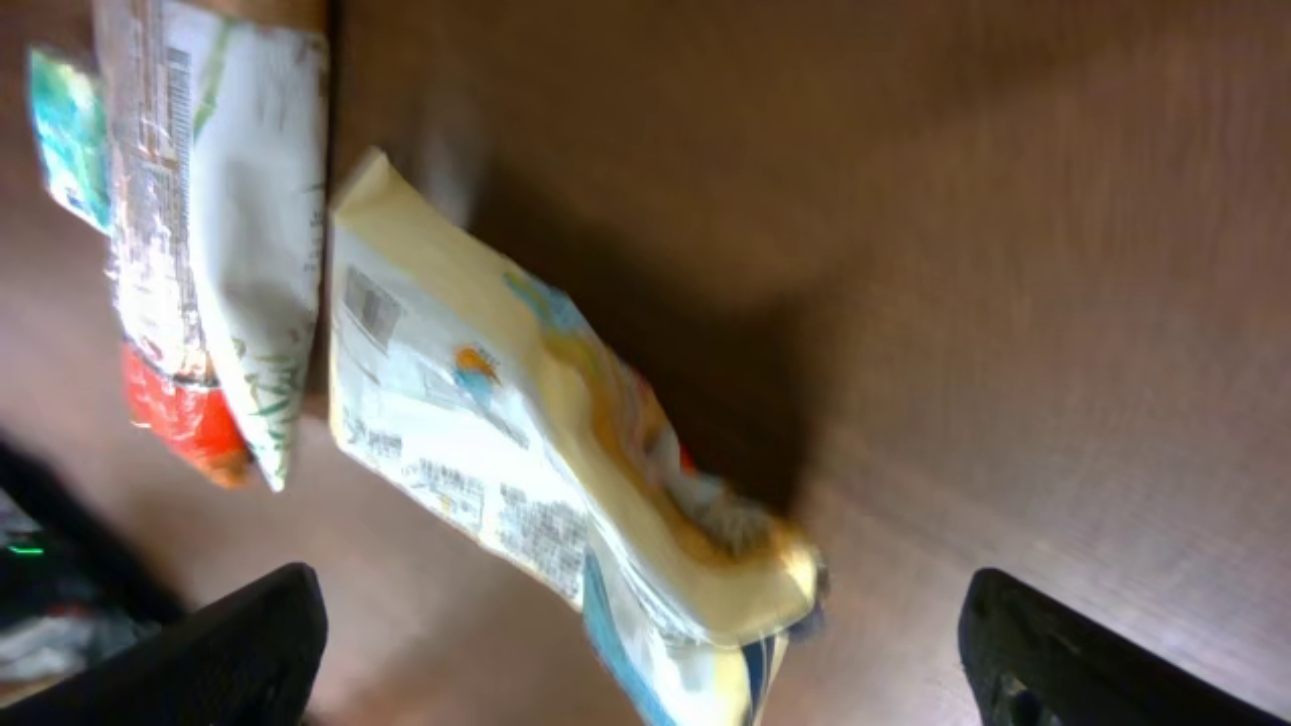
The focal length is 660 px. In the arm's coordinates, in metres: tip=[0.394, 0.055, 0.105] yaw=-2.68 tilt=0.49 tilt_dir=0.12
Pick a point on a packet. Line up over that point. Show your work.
Packet: at (495, 412)
Where the gripper would land: (817, 387)
Offset right in the image ≈ -0.070 m
Offset up in the image ≈ 0.000 m
Image right, in the arm's axes = (cos(yaw), sin(yaw)) = (cos(-2.68), sin(-2.68)) = (-0.895, -0.445)
Image up, in the arm's axes = (-sin(yaw), cos(yaw)) = (0.445, -0.895)
Move = offset right × image right + offset up × image up = -0.070 × (-0.895, -0.445) + 0.000 × (0.445, -0.895) = (0.063, 0.031) m
Goal = tip + move = (0.394, 0.055) + (0.063, 0.031) = (0.457, 0.086) m
Distance to move = √(0.063² + 0.031²) = 0.070 m
Lined up before moving (within 0.02 m)? 0.070 ≥ 0.02, so no
